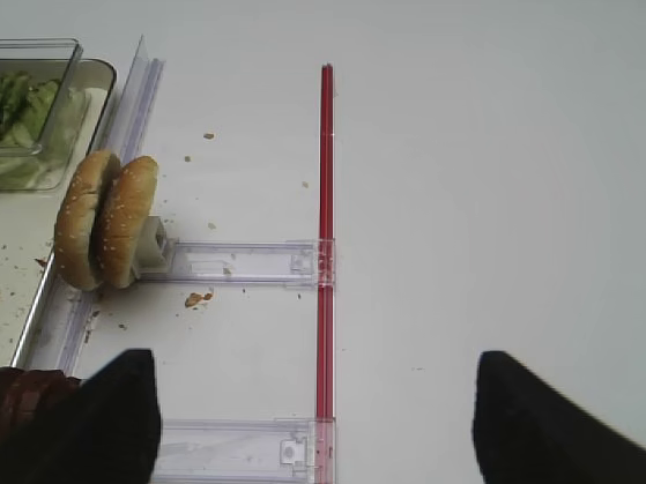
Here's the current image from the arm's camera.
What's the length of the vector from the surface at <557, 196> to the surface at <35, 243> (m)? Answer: 0.398 metres.
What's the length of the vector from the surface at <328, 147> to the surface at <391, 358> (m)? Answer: 0.197 metres.
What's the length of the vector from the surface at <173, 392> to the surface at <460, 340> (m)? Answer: 0.187 metres.
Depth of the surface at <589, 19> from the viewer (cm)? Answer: 60.1 centimetres.
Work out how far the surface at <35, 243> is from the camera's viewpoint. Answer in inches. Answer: 16.1 inches.
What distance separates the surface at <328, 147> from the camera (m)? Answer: 0.478 metres.
